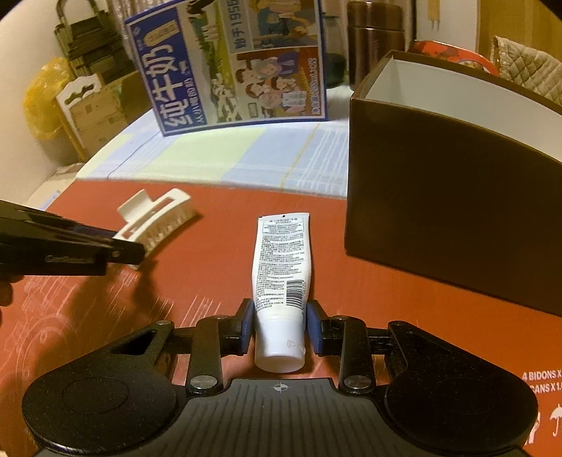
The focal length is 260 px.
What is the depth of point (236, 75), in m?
0.311
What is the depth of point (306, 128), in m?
0.347
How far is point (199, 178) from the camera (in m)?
0.295
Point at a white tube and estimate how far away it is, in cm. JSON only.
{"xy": [281, 267], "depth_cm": 16.2}
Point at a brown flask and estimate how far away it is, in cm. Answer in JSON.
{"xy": [375, 31], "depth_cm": 32.9}
